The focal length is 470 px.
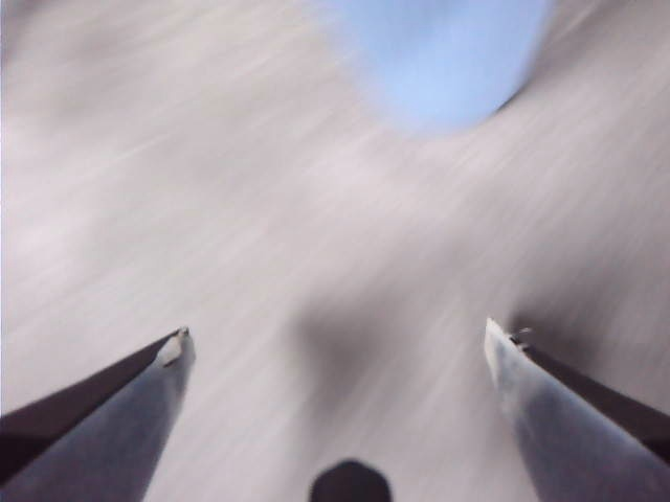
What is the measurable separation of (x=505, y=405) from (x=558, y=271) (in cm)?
5.1

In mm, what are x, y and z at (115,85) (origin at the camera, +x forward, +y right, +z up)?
(216, -103, 75)

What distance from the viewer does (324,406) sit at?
0.16 m

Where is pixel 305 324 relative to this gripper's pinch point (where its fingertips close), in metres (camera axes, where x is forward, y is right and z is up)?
(0.034, -0.013, -0.001)

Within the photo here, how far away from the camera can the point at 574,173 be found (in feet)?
0.51

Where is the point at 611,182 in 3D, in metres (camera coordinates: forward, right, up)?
(0.153, 0.086, 0.022)

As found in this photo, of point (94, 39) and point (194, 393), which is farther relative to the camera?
point (94, 39)

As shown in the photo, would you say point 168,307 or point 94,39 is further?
point 94,39

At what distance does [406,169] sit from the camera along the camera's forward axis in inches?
6.74

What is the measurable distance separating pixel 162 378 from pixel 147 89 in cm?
14.9

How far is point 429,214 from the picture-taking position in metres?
0.17

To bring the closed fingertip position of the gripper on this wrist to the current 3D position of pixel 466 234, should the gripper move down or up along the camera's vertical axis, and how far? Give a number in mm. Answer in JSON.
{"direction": "up", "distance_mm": 31}

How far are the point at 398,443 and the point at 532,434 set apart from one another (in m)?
0.05

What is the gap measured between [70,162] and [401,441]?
18.3 centimetres

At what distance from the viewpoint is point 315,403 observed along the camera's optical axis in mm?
160

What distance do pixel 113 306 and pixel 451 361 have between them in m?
0.13

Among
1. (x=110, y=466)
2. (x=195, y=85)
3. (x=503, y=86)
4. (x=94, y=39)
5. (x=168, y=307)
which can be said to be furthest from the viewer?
(x=94, y=39)

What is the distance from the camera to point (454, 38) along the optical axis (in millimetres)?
141

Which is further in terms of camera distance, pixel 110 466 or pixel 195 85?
pixel 195 85

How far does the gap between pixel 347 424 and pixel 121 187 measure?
0.14m

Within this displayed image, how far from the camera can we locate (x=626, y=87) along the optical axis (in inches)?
6.26

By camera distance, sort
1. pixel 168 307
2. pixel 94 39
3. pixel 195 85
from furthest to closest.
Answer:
pixel 94 39
pixel 195 85
pixel 168 307

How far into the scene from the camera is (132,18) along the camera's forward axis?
0.22 metres

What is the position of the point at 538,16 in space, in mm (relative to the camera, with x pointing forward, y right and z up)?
(132, 54, 65)

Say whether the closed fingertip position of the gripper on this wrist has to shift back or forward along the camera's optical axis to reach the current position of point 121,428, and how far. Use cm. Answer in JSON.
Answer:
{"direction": "back", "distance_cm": 3.9}

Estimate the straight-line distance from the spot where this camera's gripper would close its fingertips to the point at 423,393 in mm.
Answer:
38

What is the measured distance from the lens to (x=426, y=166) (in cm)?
16.9
